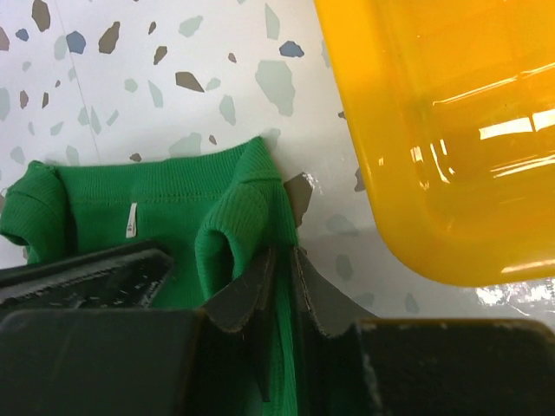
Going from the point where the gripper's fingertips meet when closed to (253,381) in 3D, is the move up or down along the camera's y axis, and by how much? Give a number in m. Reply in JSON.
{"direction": "down", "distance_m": 0.020}

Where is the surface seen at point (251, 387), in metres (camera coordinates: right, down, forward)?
(-0.007, 0.038, 0.074)

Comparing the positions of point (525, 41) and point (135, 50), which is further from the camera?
point (135, 50)

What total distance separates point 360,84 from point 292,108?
0.074 m

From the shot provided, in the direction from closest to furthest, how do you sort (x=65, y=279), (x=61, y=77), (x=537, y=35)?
(x=537, y=35)
(x=65, y=279)
(x=61, y=77)

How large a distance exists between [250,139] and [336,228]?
0.056 metres

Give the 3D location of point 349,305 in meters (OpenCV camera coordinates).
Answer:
(0.016, 0.022, 0.083)

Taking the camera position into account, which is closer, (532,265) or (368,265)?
(532,265)

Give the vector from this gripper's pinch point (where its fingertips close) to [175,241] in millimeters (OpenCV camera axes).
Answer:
(-53, -4, 20)

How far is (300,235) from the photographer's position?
154 millimetres

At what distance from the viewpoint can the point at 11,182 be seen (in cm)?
22.9

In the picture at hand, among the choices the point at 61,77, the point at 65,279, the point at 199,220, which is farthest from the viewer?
the point at 61,77

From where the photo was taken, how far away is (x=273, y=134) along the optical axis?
0.499 ft

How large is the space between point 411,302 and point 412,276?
11 millimetres

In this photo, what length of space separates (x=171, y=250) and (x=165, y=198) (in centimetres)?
2.6

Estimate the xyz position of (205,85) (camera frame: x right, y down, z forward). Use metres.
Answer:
(-0.037, -0.061, 0.162)

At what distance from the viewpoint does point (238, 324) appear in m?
0.066

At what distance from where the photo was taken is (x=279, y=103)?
149 mm

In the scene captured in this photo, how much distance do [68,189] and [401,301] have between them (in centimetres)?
18.8

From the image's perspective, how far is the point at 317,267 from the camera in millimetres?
153

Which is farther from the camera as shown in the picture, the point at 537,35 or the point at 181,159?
the point at 181,159

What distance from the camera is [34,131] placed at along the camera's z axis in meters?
0.213

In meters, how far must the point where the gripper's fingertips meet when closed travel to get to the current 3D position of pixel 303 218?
0.018

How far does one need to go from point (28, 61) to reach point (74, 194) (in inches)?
3.61

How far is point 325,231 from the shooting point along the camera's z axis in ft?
0.489

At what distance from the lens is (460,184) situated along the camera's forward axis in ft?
0.409

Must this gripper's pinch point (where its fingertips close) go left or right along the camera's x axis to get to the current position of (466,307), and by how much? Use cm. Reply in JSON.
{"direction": "right", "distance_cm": 7.2}
